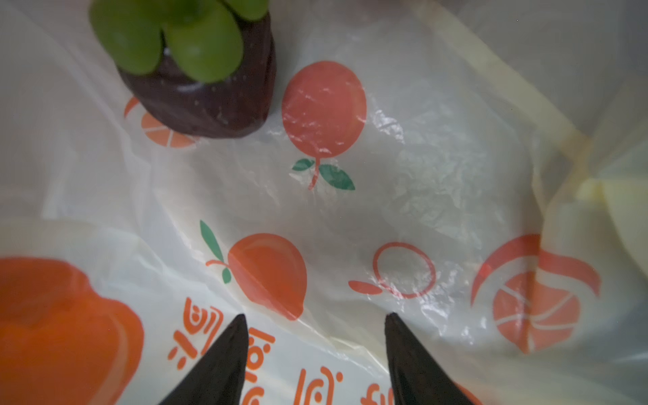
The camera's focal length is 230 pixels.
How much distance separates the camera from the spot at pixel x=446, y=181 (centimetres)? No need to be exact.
11 centimeters.
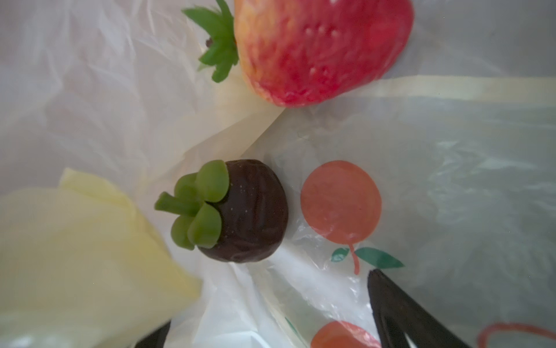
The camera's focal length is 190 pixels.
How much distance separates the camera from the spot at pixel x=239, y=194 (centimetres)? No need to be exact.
10 centimeters.
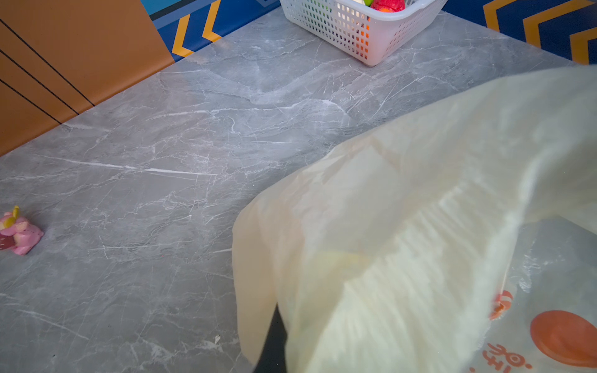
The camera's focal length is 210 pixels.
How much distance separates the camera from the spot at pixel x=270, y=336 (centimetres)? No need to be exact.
7 centimeters.
